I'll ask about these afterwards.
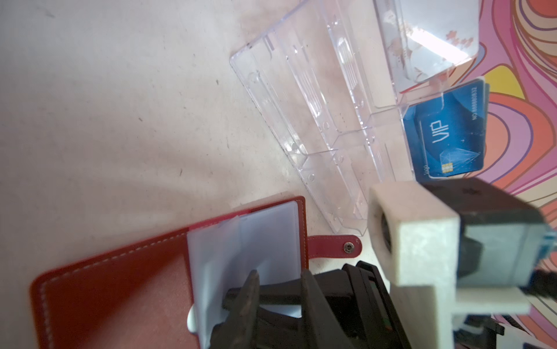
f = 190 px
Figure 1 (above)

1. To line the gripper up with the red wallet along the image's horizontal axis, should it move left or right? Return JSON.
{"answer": "left"}
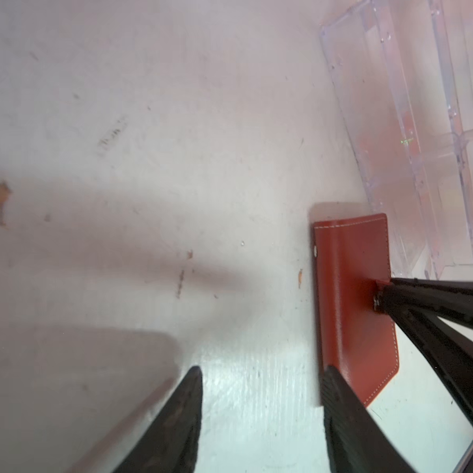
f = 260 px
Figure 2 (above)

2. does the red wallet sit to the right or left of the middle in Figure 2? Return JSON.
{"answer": "right"}
